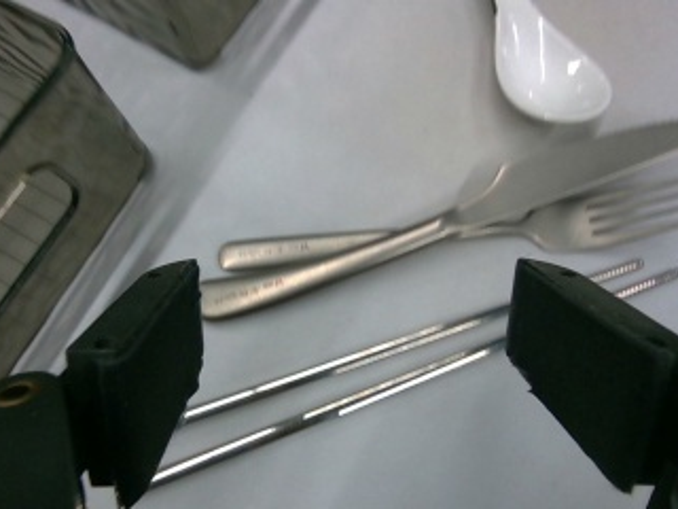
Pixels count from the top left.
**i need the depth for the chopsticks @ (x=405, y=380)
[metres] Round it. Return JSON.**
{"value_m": 0.18}

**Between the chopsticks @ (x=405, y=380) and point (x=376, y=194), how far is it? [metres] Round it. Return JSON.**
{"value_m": 0.08}

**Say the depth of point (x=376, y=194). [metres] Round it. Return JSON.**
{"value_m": 0.20}

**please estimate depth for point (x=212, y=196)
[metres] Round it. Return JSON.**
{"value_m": 0.20}

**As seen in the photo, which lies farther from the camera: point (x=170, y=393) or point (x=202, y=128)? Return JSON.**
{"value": "point (x=202, y=128)"}

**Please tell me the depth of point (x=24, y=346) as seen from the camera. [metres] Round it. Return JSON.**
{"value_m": 0.17}

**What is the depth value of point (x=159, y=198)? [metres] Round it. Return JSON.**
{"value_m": 0.20}

